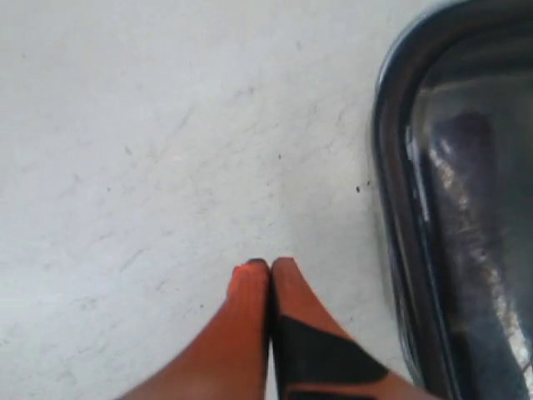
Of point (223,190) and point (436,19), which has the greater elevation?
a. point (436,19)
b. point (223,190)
a
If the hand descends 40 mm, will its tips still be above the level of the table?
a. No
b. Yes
b
